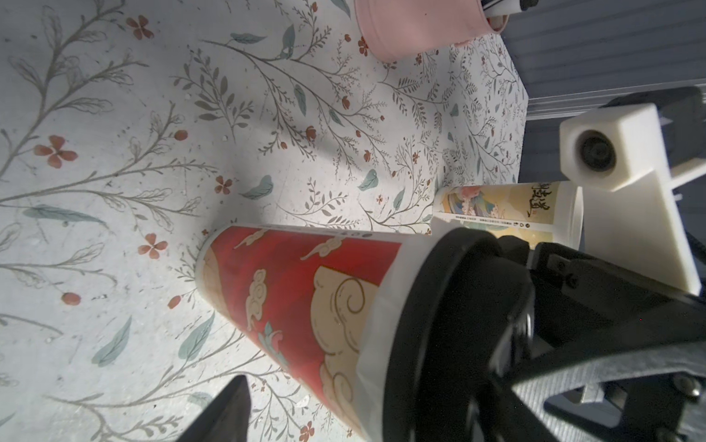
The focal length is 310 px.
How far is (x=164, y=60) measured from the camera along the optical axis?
18.3 centimetres

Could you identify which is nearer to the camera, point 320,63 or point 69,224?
point 69,224

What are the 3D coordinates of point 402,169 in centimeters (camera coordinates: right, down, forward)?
(6.1, -5.9, 37.5)

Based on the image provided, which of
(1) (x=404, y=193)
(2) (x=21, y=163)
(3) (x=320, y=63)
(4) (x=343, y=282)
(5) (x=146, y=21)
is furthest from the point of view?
(1) (x=404, y=193)

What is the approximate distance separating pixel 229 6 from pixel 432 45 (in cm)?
18.1

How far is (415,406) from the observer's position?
0.081 metres

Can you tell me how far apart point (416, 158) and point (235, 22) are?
250 mm

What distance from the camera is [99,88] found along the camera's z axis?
16.3 centimetres

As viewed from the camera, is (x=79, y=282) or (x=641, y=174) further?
(x=79, y=282)

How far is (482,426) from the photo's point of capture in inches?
3.49

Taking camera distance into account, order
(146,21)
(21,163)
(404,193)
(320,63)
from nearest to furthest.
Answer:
(21,163) → (146,21) → (320,63) → (404,193)

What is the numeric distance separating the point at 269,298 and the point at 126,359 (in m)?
0.114

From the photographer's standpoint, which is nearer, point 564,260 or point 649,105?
point 649,105

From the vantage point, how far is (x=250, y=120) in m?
0.226

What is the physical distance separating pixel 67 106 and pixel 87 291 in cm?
8.8

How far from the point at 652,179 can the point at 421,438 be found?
12.9 centimetres

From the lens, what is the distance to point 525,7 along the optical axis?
22.8 centimetres

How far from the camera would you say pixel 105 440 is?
181mm

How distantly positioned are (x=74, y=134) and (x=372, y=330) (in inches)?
6.84

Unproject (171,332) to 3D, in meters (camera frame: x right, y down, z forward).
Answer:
(-0.114, 0.065, 0.201)

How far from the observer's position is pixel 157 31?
0.179 metres

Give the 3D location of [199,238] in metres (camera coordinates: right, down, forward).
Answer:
(-0.100, 0.011, 0.208)

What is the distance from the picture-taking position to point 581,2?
0.483m
